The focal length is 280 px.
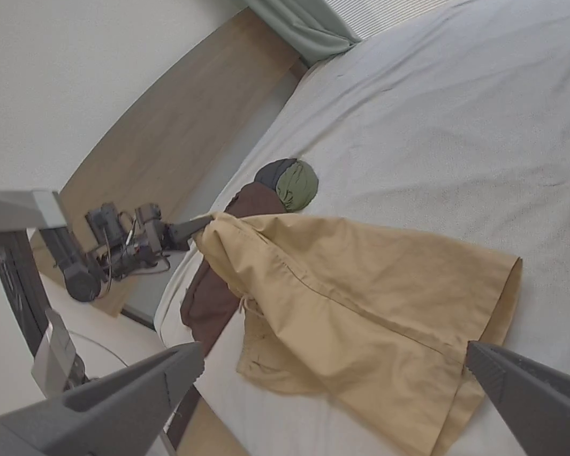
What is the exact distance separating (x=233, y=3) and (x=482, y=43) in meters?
1.26

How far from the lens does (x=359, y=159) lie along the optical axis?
56.5cm

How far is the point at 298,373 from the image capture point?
0.38 meters

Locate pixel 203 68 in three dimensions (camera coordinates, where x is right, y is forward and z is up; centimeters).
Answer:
(-37.5, 109.3, 67.9)

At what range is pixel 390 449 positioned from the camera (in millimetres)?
237

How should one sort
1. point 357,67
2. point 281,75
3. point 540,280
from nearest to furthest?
1. point 540,280
2. point 357,67
3. point 281,75

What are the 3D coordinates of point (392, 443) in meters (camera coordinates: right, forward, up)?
(0.104, 0.240, -0.234)

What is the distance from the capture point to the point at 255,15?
120.4 cm

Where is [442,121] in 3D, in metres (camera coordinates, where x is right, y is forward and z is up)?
(0.288, 0.436, 0.196)

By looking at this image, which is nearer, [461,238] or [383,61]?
[461,238]

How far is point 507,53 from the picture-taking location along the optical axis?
0.39 meters

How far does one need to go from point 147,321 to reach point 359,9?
1.66 metres

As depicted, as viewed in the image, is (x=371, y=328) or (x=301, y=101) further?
(x=301, y=101)

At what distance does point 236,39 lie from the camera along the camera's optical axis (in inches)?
45.83

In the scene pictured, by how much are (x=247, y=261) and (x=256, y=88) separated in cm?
109.0

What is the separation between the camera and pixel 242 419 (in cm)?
41.5

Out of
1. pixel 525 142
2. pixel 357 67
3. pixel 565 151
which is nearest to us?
pixel 565 151

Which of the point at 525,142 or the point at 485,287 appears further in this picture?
the point at 525,142

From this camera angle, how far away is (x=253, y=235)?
1.433ft

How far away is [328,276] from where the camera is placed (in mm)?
374

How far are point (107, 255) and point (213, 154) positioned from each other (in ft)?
2.46

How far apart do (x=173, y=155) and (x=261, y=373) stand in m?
0.89

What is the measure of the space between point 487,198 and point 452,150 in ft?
0.41
